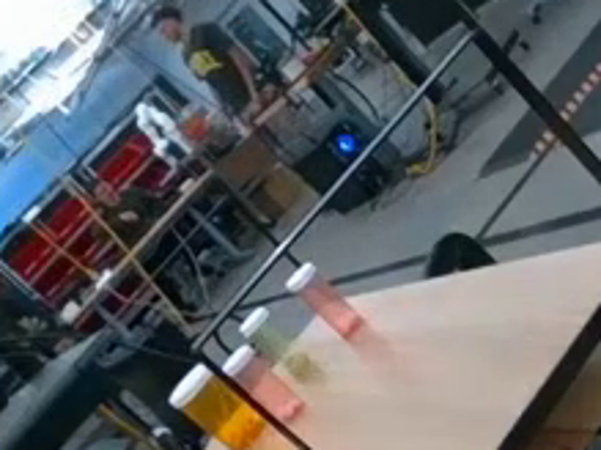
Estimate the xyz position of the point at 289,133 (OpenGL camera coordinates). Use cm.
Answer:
(-5.9, 42.3, -430.0)

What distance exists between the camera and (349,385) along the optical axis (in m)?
0.594

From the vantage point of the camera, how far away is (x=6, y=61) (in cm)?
431.5

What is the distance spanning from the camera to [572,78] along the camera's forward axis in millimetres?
3849

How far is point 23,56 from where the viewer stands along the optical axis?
14.183ft

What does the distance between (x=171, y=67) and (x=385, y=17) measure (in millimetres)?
1078

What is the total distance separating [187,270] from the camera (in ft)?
13.783

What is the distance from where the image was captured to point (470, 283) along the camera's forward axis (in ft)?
1.874

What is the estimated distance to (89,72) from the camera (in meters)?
4.395

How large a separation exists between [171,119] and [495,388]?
13.242 ft

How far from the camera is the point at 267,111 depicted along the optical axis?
428.3 cm

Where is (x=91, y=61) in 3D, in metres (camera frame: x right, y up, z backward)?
(-1.017, 0.778, -4.393)

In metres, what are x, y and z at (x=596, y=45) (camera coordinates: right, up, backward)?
(1.244, 0.745, -3.886)

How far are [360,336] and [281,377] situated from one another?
0.085m

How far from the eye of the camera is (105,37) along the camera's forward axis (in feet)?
14.450
